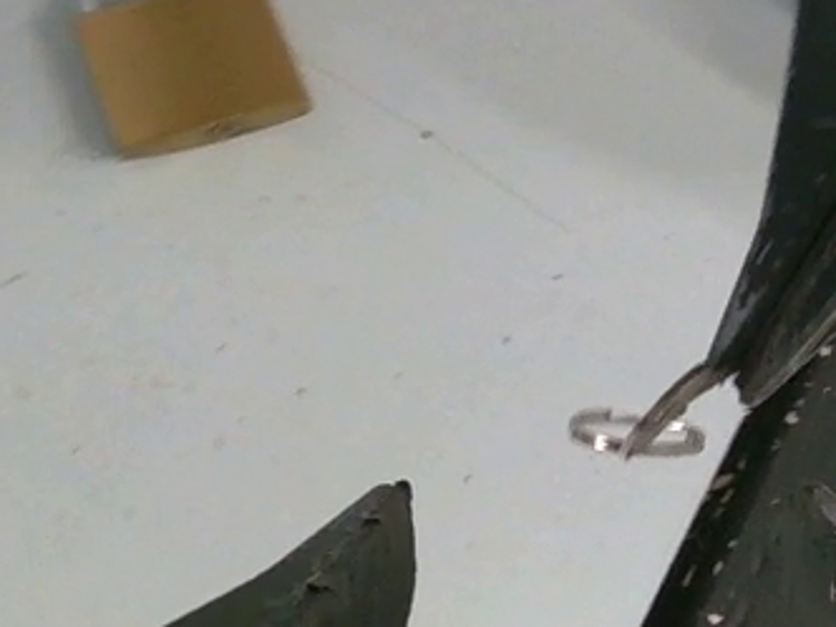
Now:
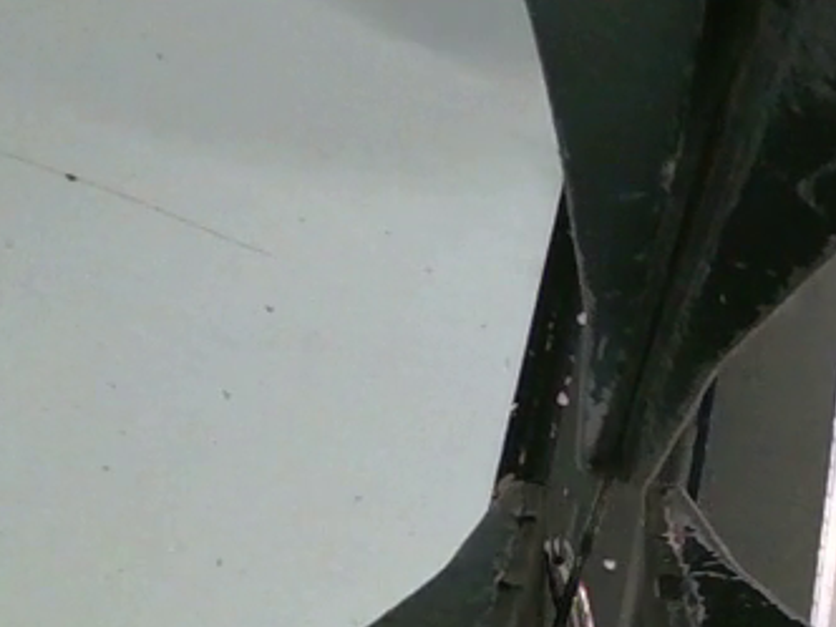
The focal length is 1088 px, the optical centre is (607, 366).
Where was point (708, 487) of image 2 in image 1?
out of view
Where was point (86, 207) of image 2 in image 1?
[433, 160]
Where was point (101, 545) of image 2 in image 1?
[381, 435]
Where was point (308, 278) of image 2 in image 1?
[595, 258]
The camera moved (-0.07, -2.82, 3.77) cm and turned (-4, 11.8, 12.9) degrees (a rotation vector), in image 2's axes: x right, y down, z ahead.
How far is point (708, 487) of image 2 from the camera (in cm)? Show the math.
Match in image 1: out of view, so can't triangulate
Depth ≈ 40.9 cm
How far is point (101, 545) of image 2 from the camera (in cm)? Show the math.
Match in image 1: (381, 435)
Lens distortion: small
With the camera's turn undone = (381, 435) rotated by (4, -11.8, -12.9) degrees = (151, 439)
Disparity in y = 439 − 545 = -106 px
Pixels from centre = 439 − 366 = 73 px
Depth = (focal length × move down − pixels from centre × move ahead) ÷ disparity = (1088 × (-2.82) − 73 × 3.77) ÷ (-106) = (-3068.16 − 275.21) ÷ (-106) = -3343.37 ÷ (-106) = 31.5 cm
